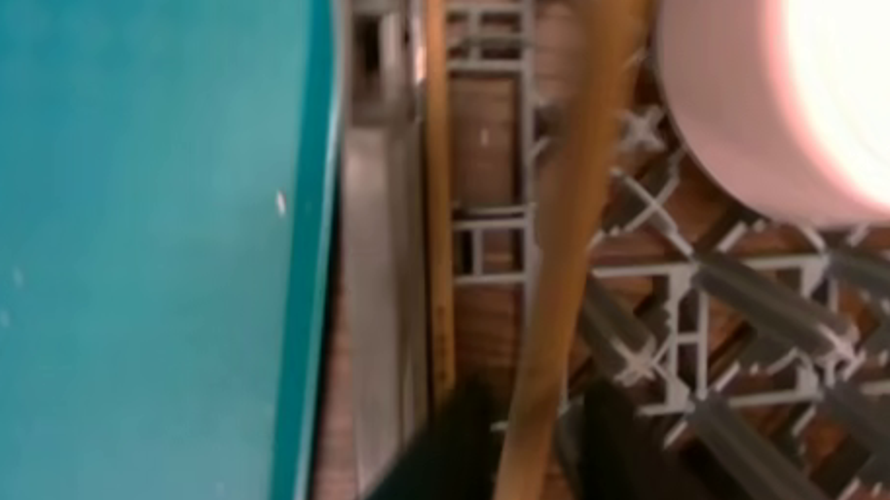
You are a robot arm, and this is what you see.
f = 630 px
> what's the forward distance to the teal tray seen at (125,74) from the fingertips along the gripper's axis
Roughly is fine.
125 mm
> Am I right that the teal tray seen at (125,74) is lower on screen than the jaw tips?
no
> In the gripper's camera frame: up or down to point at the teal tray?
up
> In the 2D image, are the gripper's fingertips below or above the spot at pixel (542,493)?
above
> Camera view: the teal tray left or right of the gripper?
left
